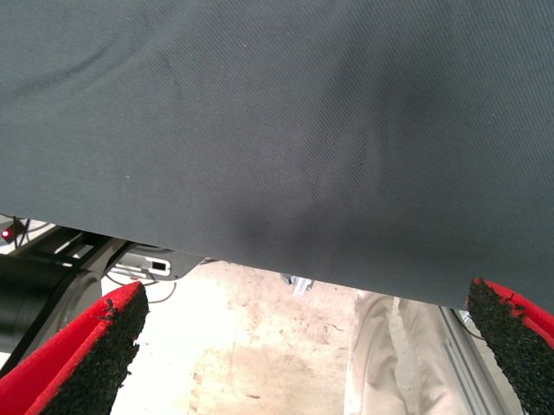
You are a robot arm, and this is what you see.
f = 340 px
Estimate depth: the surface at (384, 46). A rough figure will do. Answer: 12 centimeters
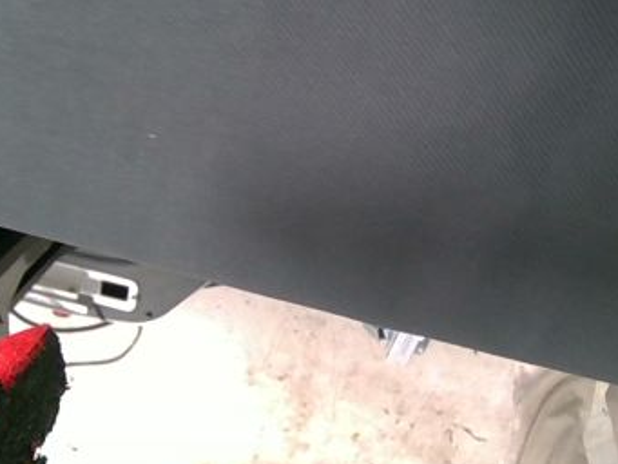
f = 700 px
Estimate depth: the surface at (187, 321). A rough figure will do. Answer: 144 centimeters
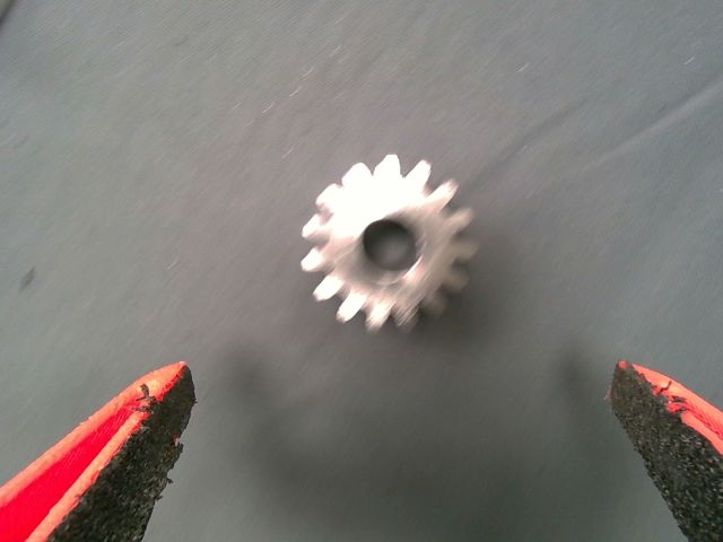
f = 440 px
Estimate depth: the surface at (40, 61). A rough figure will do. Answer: 12 centimeters
